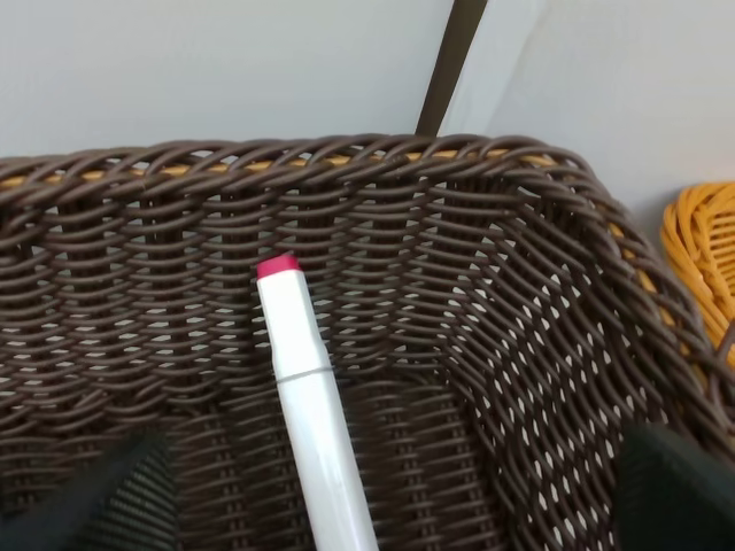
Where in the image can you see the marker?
(303, 389)

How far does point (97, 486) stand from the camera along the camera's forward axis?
0.099 meters
